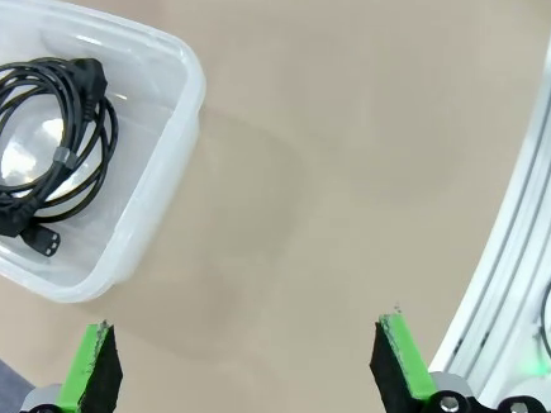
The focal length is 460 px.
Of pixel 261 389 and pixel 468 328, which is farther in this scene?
pixel 468 328

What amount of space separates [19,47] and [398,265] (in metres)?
0.439

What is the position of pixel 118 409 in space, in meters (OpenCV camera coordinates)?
(-0.140, 0.184, 0.370)

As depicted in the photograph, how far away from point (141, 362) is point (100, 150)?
0.200 m

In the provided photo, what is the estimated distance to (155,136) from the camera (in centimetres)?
41.5

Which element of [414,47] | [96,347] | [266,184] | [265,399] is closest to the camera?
[96,347]

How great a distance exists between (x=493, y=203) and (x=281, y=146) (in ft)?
0.693

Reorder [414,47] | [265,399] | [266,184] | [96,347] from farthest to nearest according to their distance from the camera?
[414,47] → [266,184] → [265,399] → [96,347]

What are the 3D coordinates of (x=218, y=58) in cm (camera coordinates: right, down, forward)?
(-5.6, -14.9, 44.3)

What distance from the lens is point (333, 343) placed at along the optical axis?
1.258 feet

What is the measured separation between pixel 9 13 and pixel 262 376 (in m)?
0.406

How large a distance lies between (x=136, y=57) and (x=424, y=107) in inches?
10.79

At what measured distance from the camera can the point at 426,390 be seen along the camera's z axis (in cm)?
10.1

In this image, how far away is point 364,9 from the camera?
45.6 cm

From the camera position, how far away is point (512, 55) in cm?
44.5

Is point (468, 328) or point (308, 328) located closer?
point (308, 328)

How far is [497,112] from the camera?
1.411 feet

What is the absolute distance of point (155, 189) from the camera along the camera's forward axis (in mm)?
304

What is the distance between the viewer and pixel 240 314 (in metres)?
0.389

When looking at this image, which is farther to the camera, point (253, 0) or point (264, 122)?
point (253, 0)

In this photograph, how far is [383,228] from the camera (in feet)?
1.330

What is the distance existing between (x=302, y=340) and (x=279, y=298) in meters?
0.042

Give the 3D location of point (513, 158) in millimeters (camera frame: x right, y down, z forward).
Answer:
(240, -48, 419)
